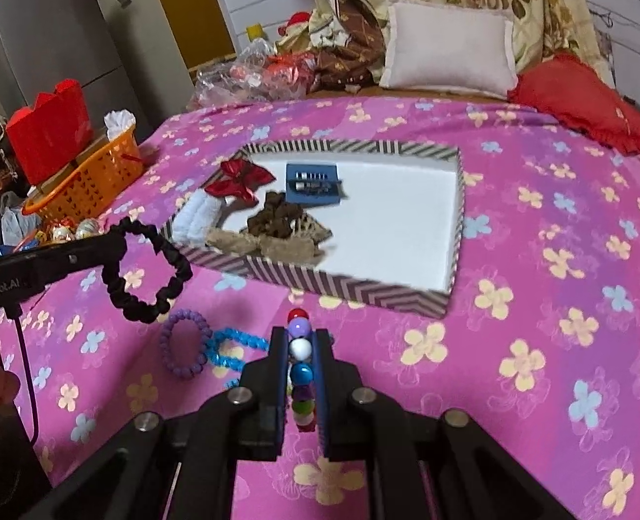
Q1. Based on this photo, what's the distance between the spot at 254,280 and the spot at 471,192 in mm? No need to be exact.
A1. 270

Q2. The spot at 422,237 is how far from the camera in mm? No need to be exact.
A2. 288

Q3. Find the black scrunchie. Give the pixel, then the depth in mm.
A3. 146,267, 347 millimetres

